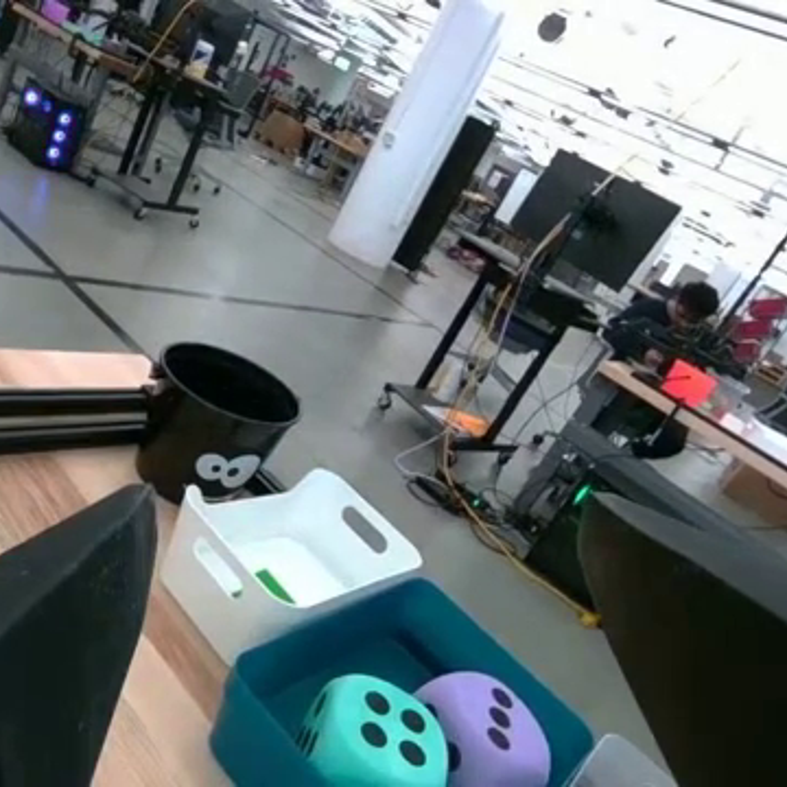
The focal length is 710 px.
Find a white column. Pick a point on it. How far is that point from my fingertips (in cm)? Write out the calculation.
Where the fingertips would meet: at (372, 516), depth: about 10.9 cm
White column: at (431, 106), depth: about 537.1 cm
Forward = object depth - fingertip depth = 537.1 - 10.9 = 526.2 cm
Right of the fingertips: about 95.9 cm
Down from the fingertips: about -221.6 cm
Straight-line distance = sqrt(forward^2 + right^2 + down^2) = sqrt(526.2^2 + 95.9^2 + (-221.6)^2) = 579.0 cm
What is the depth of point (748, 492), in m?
5.113
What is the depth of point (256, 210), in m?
6.476
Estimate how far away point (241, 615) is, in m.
0.511
